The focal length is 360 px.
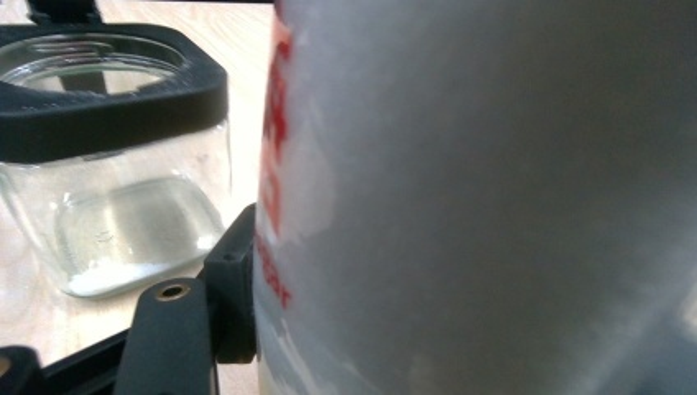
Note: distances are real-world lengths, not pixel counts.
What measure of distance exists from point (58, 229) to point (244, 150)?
127mm

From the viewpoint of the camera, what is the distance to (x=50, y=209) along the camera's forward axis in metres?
0.12

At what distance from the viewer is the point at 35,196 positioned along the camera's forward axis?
10.9cm

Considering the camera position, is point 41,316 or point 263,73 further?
point 263,73

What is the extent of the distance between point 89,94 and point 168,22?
14.40 inches

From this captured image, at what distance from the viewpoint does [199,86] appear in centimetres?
11.5

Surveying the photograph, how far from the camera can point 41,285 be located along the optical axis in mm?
143

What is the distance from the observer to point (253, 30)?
0.42 m

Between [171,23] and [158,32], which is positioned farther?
[171,23]

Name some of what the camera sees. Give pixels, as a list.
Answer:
- pouch (493,198)

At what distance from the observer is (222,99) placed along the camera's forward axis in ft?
0.41

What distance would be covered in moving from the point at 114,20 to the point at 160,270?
353 mm

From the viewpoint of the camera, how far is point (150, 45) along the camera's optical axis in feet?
0.45

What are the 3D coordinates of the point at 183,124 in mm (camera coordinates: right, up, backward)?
(-54, 24, -117)

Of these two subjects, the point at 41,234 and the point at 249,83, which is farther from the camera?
the point at 249,83

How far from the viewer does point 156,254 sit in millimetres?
150

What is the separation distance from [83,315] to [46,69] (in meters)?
0.09

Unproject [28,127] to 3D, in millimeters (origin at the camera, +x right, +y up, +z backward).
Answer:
(-82, 18, -91)
